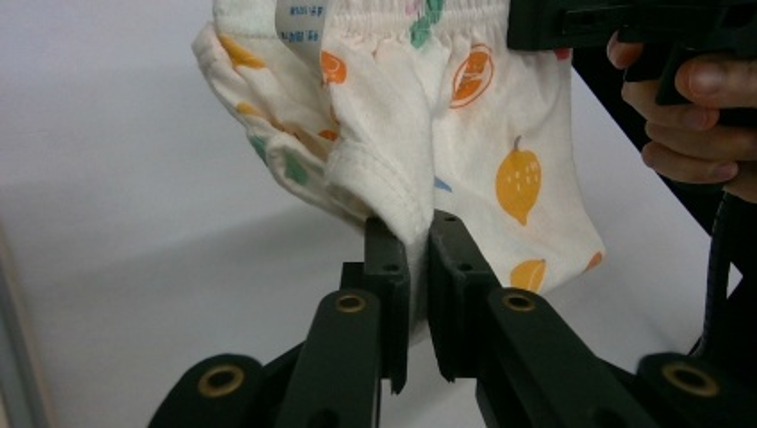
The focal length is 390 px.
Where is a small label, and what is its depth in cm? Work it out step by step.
Location: (295, 24)
Edge pixels: (277, 29), (321, 34)
Size in pixels = sqrt((321 - 277)**2 + (34 - 29)**2) = 44 px
Actual size ~ 1.0 cm
Distance from the camera = focal length * actual size / size in pixels = 390 * 1.0 / 44 = 8.9 cm
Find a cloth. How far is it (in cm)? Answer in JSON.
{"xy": [424, 127], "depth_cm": 10.4}
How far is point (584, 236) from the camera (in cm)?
18.3
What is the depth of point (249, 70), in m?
0.092
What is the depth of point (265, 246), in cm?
23.7
